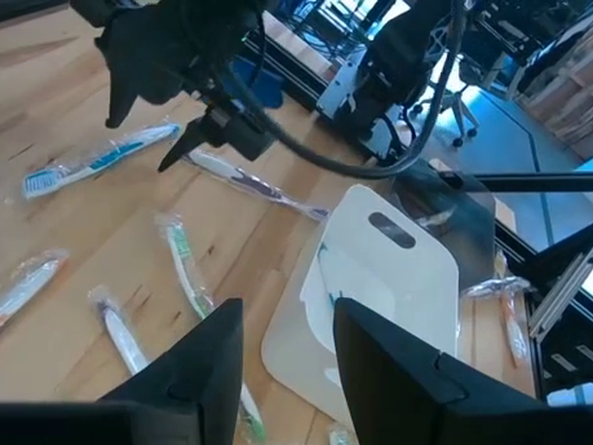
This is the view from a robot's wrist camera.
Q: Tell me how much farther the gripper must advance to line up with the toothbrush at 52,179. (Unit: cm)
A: Around 23.6 centimeters forward.
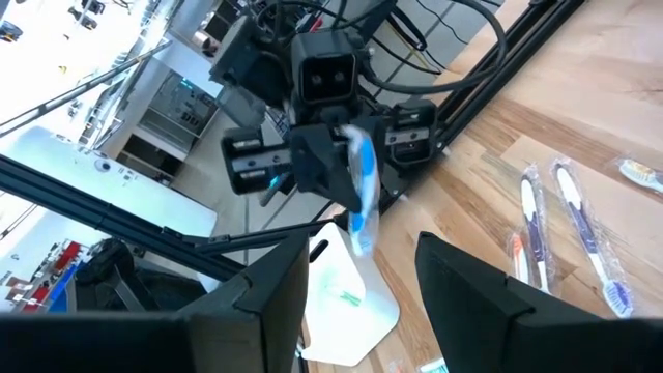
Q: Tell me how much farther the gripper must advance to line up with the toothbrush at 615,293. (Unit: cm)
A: Around 15.1 centimeters forward.
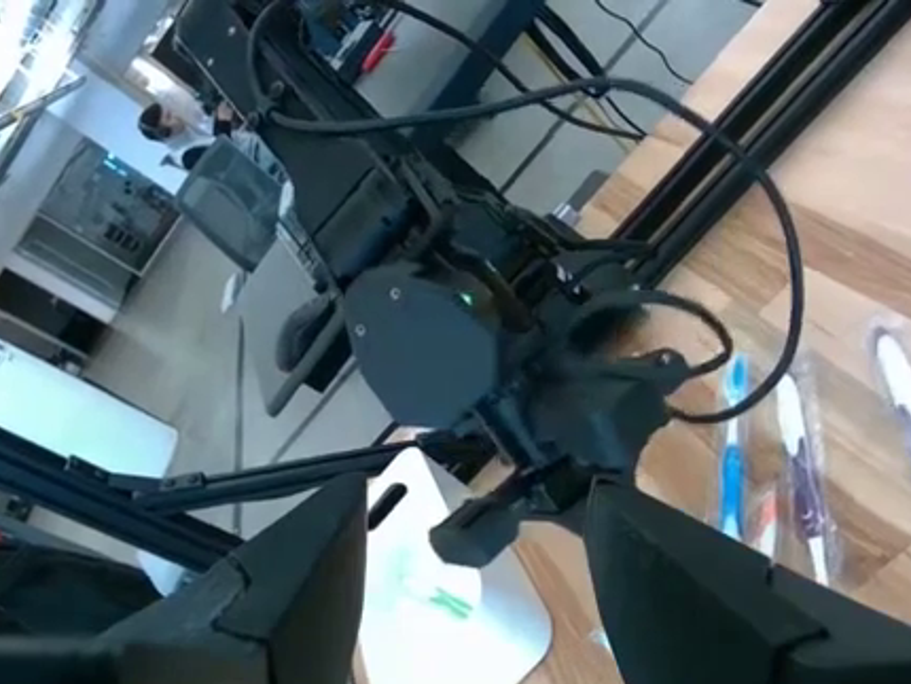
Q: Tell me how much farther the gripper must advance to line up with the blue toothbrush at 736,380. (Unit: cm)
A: Around 33.8 centimeters forward.
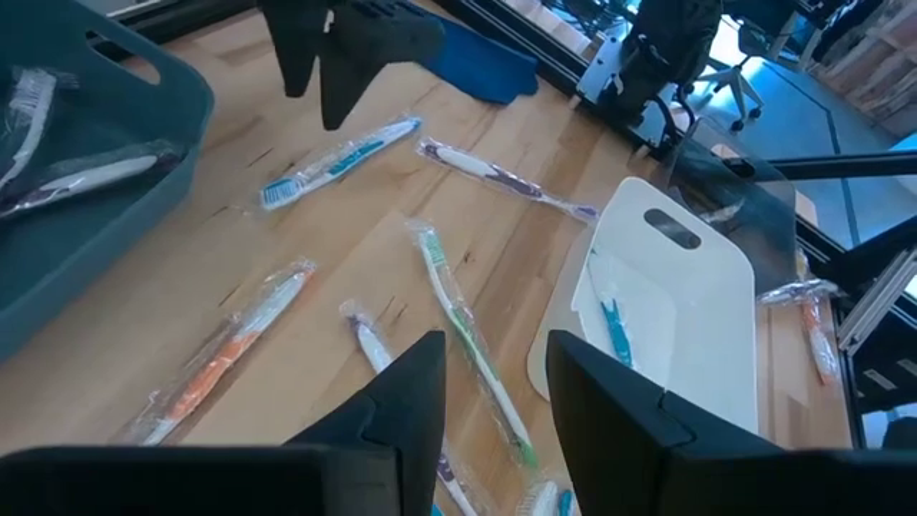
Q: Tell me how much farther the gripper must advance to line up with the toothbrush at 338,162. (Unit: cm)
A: Around 28.6 centimeters forward.
